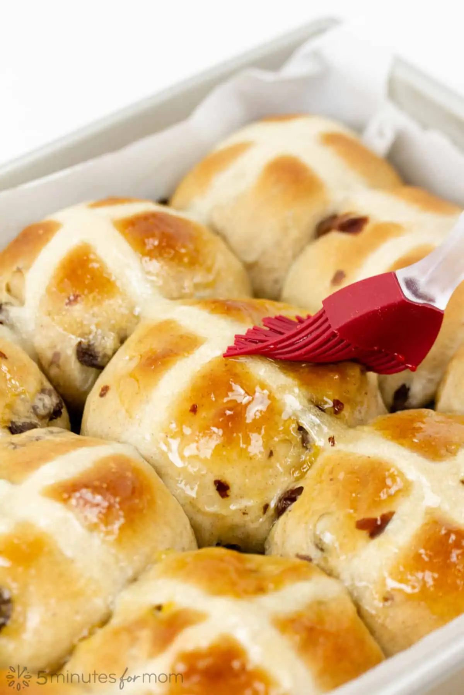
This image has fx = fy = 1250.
measured distance the golden brown bun top at <233, 626> to the spot at pixel <282, 126>: 0.199 meters.
depth separation the golden brown bun top at <233, 626> to the red brush bristles at <351, 329>: 0.048 meters.
farther-by the spot at pixel <282, 126> vs the spot at pixel <364, 499>: 0.115 meters.
the spot at pixel <196, 190> range from camera: 0.416 meters.
